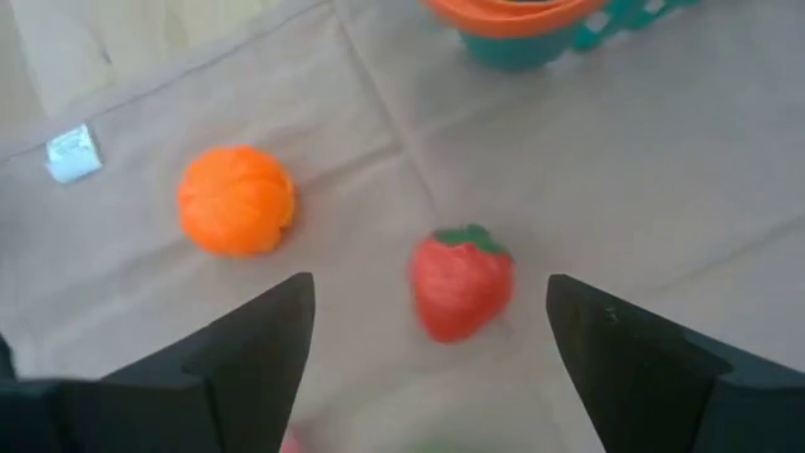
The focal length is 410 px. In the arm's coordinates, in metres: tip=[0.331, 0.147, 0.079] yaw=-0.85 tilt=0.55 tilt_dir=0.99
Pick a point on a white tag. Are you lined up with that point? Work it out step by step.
White tag: pixel (72, 152)
Going straight down, the gripper lands at: (450, 296)
Offset right in the picture: about -0.211 m
Offset up in the picture: about 0.079 m
Picture right, in the arm's axes = (cos(yaw), sin(yaw)) = (cos(-0.85), sin(-0.85)) = (0.660, -0.751)
Picture up, in the arm's axes = (-sin(yaw), cos(yaw)) = (0.751, 0.660)
Move = offset right * picture right + offset up * picture up = -0.211 * (0.660, -0.751) + 0.079 * (0.751, 0.660) = (-0.080, 0.211) m
Target = tip + move = (0.331, 0.147) + (-0.080, 0.211) = (0.251, 0.358) m
Length of the move = sqrt((-0.080)^2 + 0.211^2) = 0.226 m
Lined up (within 0.02 m)? 0.226 >= 0.02, so no
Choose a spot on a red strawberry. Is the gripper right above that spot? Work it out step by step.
Red strawberry: pixel (462, 282)
Going straight down, the gripper lands at: (450, 296)
Offset right in the picture: about 0.005 m
Offset up in the picture: about 0.005 m
Picture right, in the arm's axes = (cos(yaw), sin(yaw)) = (cos(-0.85), sin(-0.85)) = (0.660, -0.751)
Picture up, in the arm's axes = (-sin(yaw), cos(yaw)) = (0.751, 0.660)
Move = offset right * picture right + offset up * picture up = 0.005 * (0.660, -0.751) + 0.005 * (0.751, 0.660) = (0.007, 0.000) m
Target = tip + move = (0.331, 0.147) + (0.007, 0.000) = (0.338, 0.147) m
Length of the move = sqrt(0.007^2 + 0.000^2) = 0.007 m
Lined up (within 0.02 m)? 0.007 < 0.02, so yes
